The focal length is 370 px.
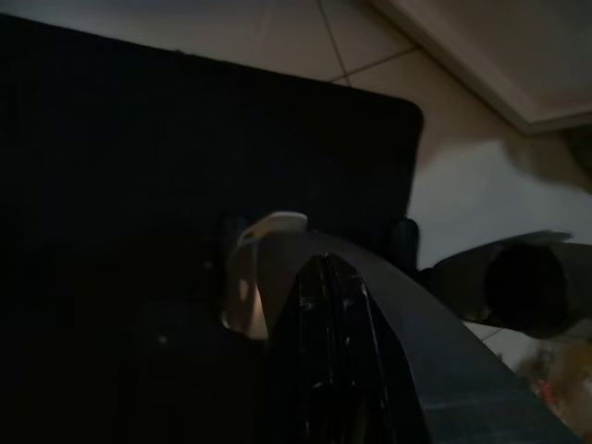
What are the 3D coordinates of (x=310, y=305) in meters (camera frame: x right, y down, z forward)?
(0.003, 0.019, 0.084)

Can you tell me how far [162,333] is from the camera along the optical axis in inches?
22.33

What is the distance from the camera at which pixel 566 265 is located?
1.064 ft

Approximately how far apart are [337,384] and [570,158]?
101.8cm

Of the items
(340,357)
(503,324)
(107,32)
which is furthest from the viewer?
(107,32)

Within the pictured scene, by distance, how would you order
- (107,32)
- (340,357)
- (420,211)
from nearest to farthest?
1. (340,357)
2. (107,32)
3. (420,211)

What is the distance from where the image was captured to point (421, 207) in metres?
0.750

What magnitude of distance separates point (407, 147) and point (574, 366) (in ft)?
2.011

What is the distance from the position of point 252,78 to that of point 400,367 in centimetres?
60.2

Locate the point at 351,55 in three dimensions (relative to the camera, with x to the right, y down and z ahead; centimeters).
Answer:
(9.7, -29.7, 65.2)

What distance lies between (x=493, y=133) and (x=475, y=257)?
1.559ft

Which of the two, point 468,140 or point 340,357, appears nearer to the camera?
point 340,357

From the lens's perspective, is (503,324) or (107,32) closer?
(503,324)

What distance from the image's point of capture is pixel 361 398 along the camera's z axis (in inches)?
2.59

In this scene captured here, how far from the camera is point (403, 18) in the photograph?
2.056 feet

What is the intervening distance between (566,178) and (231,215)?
0.777 meters

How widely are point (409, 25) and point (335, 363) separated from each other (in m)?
0.697

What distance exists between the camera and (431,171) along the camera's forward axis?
29.45 inches

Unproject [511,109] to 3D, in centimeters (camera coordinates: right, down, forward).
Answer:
(41.8, -21.9, 71.0)

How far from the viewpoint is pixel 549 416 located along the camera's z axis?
111mm

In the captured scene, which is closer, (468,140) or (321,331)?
(321,331)

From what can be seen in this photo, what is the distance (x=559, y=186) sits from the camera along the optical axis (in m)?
0.847

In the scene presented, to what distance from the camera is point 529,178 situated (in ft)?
2.706
